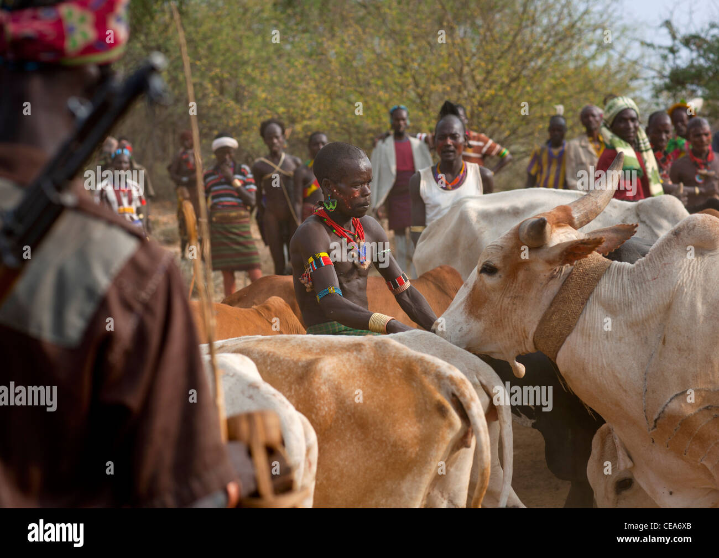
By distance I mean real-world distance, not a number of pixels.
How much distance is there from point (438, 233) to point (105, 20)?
503 centimetres

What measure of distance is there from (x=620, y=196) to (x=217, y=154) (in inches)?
191

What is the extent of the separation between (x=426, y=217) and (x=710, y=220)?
4270 mm

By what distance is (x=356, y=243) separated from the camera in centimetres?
410

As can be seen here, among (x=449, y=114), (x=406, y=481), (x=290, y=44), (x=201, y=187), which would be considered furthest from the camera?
(x=290, y=44)

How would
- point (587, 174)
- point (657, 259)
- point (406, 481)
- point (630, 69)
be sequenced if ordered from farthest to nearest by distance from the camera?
1. point (630, 69)
2. point (587, 174)
3. point (657, 259)
4. point (406, 481)

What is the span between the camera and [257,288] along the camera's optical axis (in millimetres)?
5145

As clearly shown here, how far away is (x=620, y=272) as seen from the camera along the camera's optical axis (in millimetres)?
3295

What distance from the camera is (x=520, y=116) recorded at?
13.4 m

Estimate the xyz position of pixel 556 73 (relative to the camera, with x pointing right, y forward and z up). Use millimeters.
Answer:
(3413, 13531, 3552)

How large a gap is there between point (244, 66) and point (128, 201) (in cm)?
1138

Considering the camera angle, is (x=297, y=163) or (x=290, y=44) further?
(x=290, y=44)

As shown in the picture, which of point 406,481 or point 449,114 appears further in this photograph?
point 449,114

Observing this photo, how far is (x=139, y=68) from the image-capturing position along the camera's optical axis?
126 cm

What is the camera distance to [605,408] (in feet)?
10.8

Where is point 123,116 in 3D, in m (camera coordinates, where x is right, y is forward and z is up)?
(-0.39, 1.30, 0.27)

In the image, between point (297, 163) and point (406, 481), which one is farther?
point (297, 163)

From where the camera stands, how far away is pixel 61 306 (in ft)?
4.03

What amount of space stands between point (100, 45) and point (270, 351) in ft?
5.70

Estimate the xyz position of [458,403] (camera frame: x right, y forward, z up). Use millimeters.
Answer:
(345, 2732, -437)

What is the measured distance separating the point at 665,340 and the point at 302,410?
146 centimetres

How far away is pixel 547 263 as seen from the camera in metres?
3.29

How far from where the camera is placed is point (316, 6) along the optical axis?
20.2m
